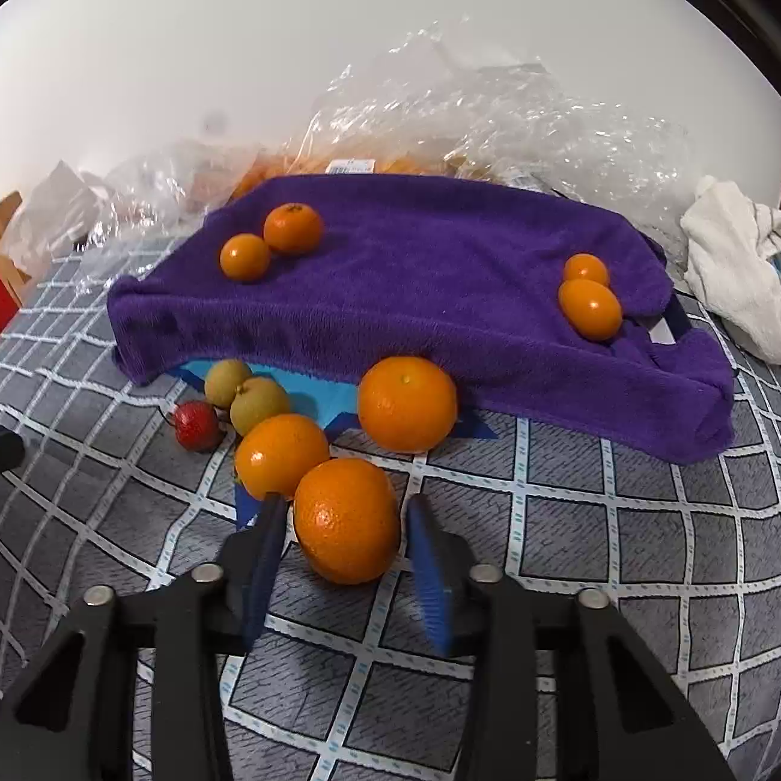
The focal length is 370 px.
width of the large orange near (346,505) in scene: 3.1 centimetres
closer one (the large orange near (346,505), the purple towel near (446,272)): The large orange
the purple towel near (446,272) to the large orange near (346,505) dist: 17.6 centimetres
